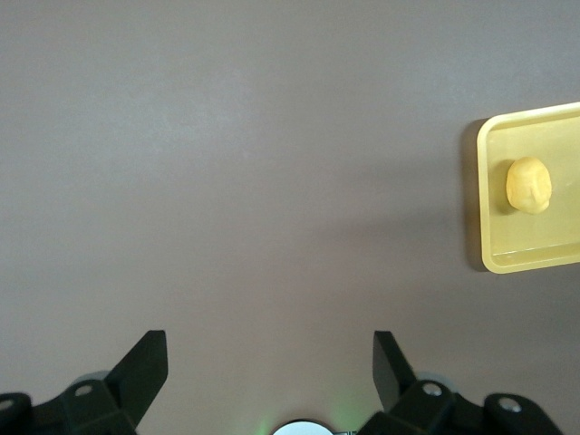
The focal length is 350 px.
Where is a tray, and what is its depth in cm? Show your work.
Location: (520, 240)
Opposite edges: (527, 111), (534, 268)
Apparent span = √((534 - 527)² + (268 - 111)²) = 157 px
Physical span ≈ 26.1 cm
Distance from the camera = focal length × physical span / apparent span = 350 × 26.1 / 157 = 58.2 cm
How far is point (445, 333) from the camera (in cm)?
64.0
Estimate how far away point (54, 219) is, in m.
0.61
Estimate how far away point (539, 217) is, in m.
0.59
